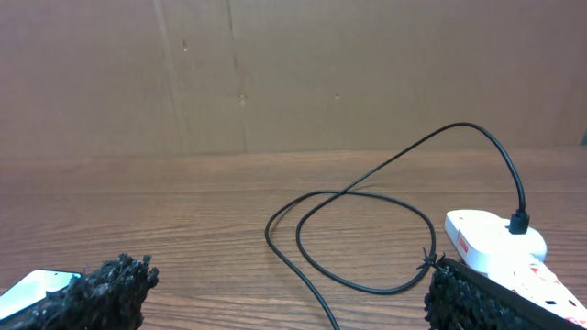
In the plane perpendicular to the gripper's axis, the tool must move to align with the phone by 28.5 centimetres left and 19.2 centimetres down.
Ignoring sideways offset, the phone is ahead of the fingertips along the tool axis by 17.8 centimetres.
